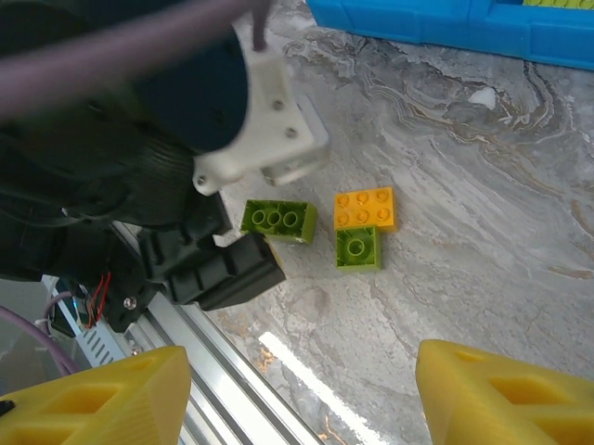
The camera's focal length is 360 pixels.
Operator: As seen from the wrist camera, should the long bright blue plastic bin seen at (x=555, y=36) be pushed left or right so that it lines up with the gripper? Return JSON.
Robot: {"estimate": "left"}
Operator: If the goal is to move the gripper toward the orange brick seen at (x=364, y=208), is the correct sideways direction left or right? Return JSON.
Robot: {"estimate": "right"}
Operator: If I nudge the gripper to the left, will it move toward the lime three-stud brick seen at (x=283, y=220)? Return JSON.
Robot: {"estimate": true}
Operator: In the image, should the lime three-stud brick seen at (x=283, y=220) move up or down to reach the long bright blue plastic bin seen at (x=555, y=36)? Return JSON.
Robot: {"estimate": "up"}
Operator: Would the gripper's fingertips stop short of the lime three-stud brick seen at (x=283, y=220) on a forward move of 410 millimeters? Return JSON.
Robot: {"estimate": false}
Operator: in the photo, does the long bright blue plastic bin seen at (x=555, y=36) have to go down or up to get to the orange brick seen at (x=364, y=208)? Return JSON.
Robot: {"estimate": "down"}
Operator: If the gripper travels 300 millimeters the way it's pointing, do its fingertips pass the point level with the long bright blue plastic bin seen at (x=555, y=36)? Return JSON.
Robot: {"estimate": true}
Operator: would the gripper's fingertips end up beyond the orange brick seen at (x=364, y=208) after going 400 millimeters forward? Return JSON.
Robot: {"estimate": true}
